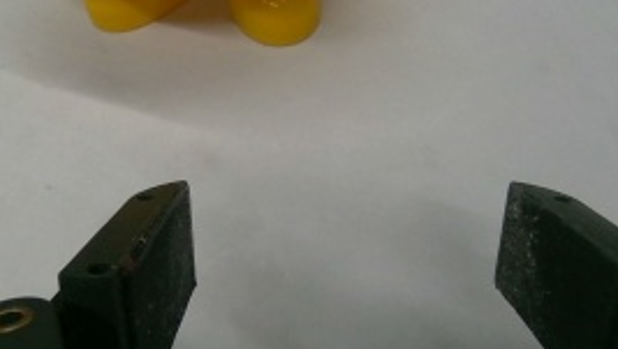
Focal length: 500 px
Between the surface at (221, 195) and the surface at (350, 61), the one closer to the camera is the surface at (221, 195).
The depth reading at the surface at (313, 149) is 15.3 centimeters.
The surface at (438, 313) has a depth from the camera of 12.4 centimeters.
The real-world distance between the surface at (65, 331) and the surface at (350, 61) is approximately 13.1 centimeters.
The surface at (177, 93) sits 16.9 centimeters from the camera.
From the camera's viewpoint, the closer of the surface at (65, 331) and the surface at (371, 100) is the surface at (65, 331).
